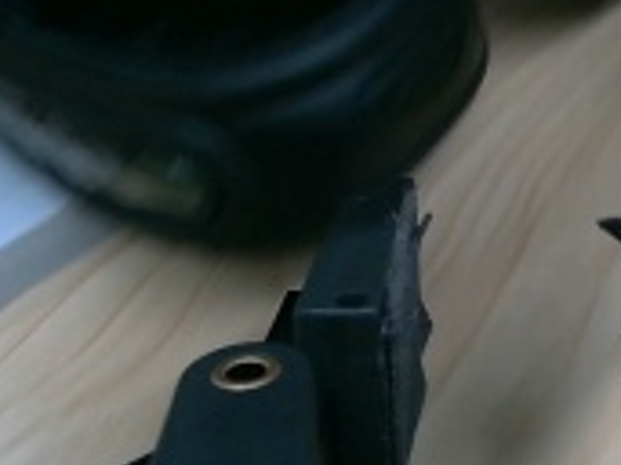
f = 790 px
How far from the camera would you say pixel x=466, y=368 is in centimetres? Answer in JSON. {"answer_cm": 13.0}
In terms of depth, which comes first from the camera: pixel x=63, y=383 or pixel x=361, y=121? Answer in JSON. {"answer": "pixel x=361, y=121"}
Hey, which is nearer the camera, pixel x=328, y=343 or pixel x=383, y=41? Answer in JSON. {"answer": "pixel x=328, y=343"}
